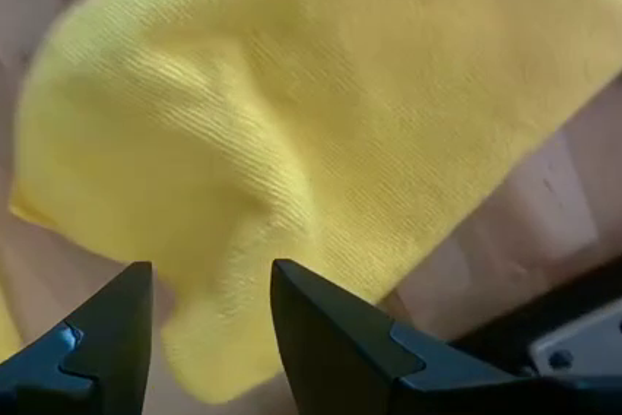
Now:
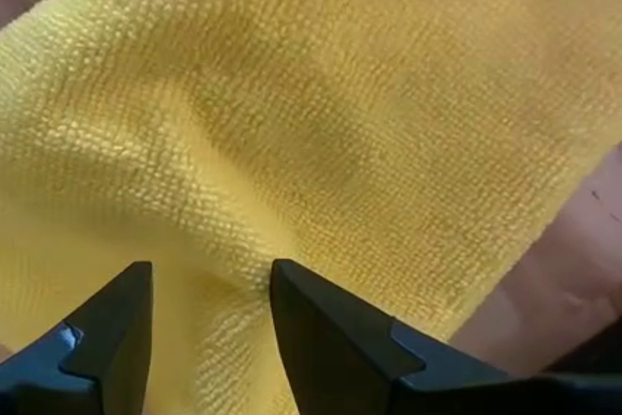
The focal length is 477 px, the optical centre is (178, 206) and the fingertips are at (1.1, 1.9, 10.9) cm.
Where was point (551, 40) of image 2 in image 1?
[514, 48]
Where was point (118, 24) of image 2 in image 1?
out of view
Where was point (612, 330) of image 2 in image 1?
[543, 297]
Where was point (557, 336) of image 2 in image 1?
[501, 296]
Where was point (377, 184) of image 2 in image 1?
[375, 142]
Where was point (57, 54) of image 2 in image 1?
[157, 7]
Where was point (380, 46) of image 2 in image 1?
[389, 34]
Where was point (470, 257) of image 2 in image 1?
[436, 207]
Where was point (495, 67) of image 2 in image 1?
[473, 63]
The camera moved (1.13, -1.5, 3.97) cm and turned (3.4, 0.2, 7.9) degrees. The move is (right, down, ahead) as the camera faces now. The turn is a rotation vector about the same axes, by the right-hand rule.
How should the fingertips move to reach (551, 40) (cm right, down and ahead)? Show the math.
Match in image 1: (514, 48)
Lens distortion: small
Corrected for the turn = (514, 48) rotated by (-3.4, -0.2, -7.9) degrees = (482, 36)
Shift in x = 482 - 551 = -69 px
Pixels from centre = 482 - 178 = 304 px
Depth = (focal length × move right - pixels from centre × move ahead) / shift = (477 × 1.13 - 304 × 3.97) / (-69) = (539.01 - 1206.88) / (-69) = -667.87 / (-69) = 9.7 cm
Right of the camera = (x - centre x) × depth / focal length = (551 - 178) × 9.7 / 477 = 7.6 cm
Down from the camera = (y - centre y) × depth / focal length = (40 - 206) × 9.7 / 477 = -3.4 cm
From the fingertips = (right, down, depth) - fingertips = (7.6, -3.4, 9.7) - (1.1, 1.9, 10.9) = (6.5, -5.3, -1.2) cm
Between the fingers? no
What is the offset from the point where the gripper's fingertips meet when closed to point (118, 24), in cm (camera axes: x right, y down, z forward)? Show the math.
Match in image 1: out of view, so can't triangulate
Depth by eye ≈ 9.5 cm
Right of the camera = (x - centre x) × depth / focal length = (118 - 178) × 9.5 / 477 = -1.2 cm
Down from the camera = (y - centre y) × depth / focal length = (24 - 206) × 9.5 / 477 = -3.6 cm
From the fingertips = (right, down, depth) - fingertips = (-1.2, -3.6, 9.5) - (1.1, 1.9, 10.9) = (-2.3, -5.5, -1.4) cm
Between the fingers? no
